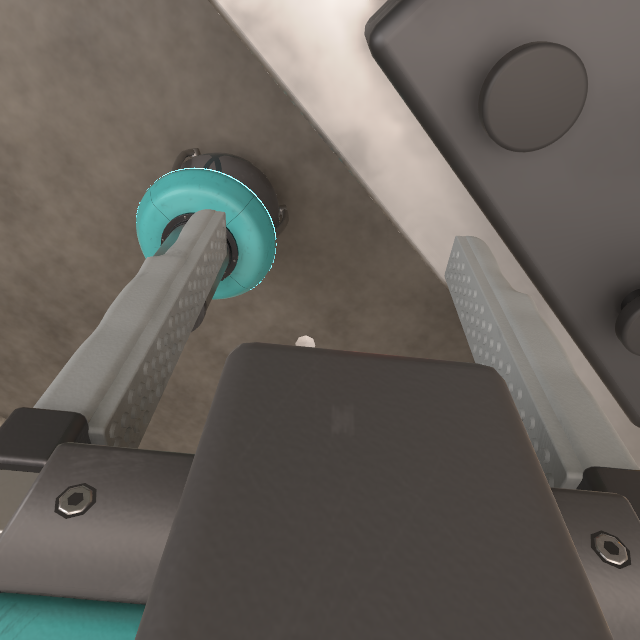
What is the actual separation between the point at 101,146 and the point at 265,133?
51.6cm

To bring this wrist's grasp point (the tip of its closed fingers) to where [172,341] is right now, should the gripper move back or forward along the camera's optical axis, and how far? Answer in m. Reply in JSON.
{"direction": "back", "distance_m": 0.054}

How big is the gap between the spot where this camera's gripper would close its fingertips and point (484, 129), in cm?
23.8

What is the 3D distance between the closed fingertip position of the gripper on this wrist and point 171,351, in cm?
7.8

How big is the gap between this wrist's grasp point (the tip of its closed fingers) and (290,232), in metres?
1.411

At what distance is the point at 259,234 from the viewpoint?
3.727ft

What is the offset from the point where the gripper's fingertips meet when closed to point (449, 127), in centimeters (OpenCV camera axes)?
(9.8, -12.9, 20.6)

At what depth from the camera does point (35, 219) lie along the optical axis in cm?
157.6

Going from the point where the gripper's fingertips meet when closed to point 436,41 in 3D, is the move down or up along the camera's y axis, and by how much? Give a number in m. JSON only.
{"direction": "up", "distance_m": 0.178}

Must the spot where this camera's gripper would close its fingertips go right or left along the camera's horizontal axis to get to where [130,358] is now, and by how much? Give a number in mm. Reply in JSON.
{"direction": "left", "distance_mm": 46}

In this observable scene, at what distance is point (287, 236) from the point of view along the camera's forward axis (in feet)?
5.109

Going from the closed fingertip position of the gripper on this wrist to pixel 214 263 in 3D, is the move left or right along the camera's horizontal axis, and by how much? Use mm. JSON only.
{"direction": "left", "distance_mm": 41}

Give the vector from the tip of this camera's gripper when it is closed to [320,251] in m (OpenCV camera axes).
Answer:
(-0.005, -0.208, 1.416)

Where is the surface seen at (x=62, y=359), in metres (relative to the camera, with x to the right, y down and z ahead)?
(-1.087, 0.167, 1.940)

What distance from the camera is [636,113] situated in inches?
14.12

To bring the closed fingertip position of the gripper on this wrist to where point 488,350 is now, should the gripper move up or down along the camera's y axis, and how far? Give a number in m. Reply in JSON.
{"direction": "down", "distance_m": 0.035}

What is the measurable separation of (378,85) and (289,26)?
0.373 ft

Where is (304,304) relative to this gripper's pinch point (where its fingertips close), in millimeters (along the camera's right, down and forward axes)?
(-64, -30, 1544)

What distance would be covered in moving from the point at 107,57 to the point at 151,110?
0.544ft

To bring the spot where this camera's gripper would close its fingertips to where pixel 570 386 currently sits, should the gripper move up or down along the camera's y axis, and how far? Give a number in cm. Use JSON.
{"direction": "down", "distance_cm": 4.2}
